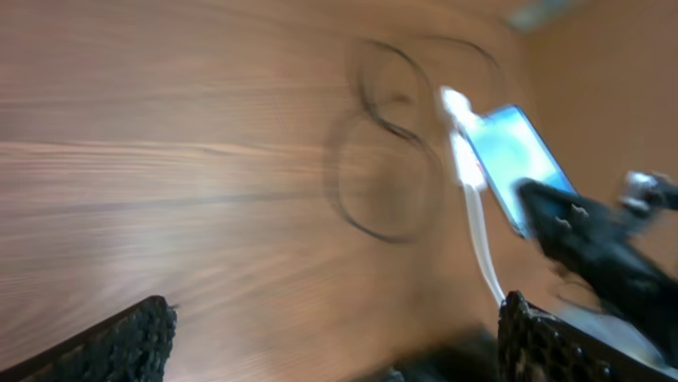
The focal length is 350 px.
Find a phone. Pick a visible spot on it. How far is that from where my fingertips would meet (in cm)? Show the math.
Where the fingertips would meet: pixel (336, 314), depth ≈ 9.5 cm
Phone: pixel (514, 157), depth ≈ 41.4 cm
Forward = object depth − fingertip depth = 41.4 − 9.5 = 31.9 cm
Right of the fingertips ≈ 21.2 cm
Down from the fingertips ≈ -7.5 cm
Total distance = √(forward² + right² + down²) = √(31.9² + 21.2² + (-7.5)²) = 39.0 cm
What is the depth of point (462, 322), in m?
0.665
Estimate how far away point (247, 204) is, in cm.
47.8
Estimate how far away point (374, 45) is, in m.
0.670
